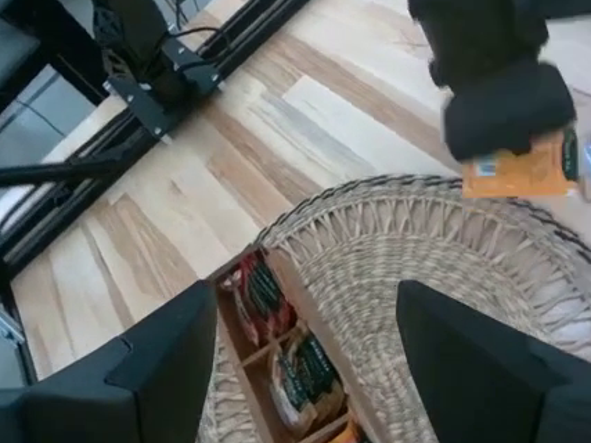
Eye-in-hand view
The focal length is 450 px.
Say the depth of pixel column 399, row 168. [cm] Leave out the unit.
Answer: 46.4
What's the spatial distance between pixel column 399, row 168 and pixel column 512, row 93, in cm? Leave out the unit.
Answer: 21.3
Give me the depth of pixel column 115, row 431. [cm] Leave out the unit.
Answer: 5.1
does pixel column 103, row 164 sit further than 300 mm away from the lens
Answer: yes
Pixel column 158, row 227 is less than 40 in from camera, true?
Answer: yes
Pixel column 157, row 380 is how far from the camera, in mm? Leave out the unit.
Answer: 64
